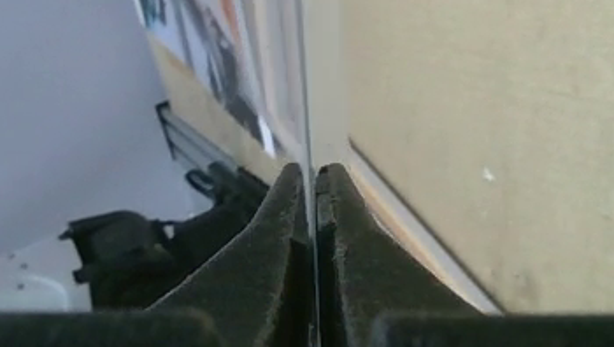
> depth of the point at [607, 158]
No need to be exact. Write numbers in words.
Nine inches.
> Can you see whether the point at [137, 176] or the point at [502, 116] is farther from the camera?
The point at [137, 176].
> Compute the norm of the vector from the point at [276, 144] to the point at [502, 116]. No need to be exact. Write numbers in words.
Eleven inches.
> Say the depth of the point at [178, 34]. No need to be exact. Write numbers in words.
Twenty-six inches.
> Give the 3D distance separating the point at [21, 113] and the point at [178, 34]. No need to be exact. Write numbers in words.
Ten inches.
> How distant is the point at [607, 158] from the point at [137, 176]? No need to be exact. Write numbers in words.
Twenty-eight inches.
